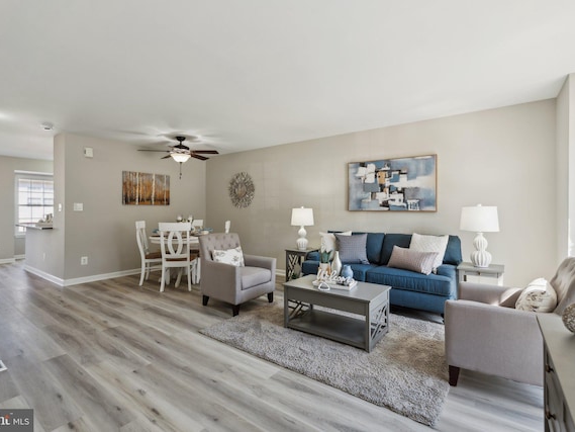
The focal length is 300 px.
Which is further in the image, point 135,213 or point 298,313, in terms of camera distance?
point 135,213

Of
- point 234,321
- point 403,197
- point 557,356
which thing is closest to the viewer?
point 557,356

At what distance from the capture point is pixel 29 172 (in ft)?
23.9

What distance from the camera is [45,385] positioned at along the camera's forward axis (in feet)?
6.77

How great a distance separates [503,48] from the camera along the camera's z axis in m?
2.36

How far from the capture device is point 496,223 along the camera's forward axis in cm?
331

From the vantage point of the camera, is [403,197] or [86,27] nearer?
[86,27]

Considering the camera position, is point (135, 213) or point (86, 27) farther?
point (135, 213)

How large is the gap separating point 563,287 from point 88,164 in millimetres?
6117

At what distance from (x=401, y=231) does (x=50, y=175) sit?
27.8 feet

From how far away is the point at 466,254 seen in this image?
396 centimetres

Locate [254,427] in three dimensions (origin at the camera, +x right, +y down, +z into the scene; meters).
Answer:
(-0.19, 1.18, 1.70)

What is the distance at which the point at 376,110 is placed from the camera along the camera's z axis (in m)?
3.80

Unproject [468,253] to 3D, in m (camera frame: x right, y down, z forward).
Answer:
(2.34, 0.49, 3.94)

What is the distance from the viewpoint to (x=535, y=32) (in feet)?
7.11

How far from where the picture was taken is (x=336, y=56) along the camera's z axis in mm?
2477

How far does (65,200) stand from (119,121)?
1678 millimetres

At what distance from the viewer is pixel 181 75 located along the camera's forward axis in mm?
2819

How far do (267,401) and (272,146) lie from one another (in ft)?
15.1

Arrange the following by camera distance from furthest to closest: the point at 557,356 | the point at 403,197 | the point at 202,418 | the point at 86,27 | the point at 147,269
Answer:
1. the point at 147,269
2. the point at 403,197
3. the point at 86,27
4. the point at 202,418
5. the point at 557,356

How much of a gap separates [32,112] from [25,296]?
8.04ft

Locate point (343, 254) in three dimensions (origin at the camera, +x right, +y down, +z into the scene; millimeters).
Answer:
(754, 522, 4123)

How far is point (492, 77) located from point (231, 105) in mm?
2708
